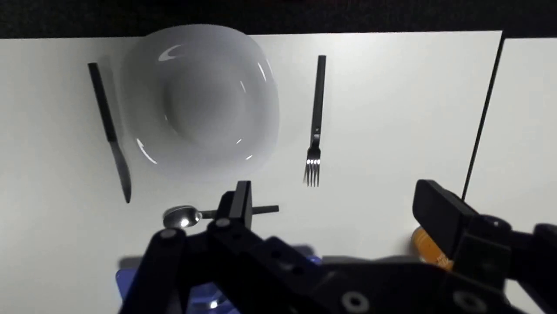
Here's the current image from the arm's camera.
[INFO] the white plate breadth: 22.0 centimetres
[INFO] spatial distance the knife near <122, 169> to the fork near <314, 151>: 30.8 centimetres
